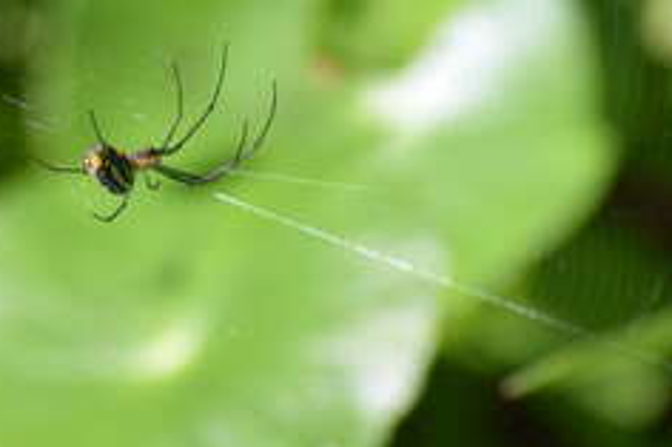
Give me the range from the camera to the spider at column 155, row 158.
=> about 20.4 cm
Could you tell me how long the spider at column 155, row 158 is in the real world?
=> about 1.9 cm
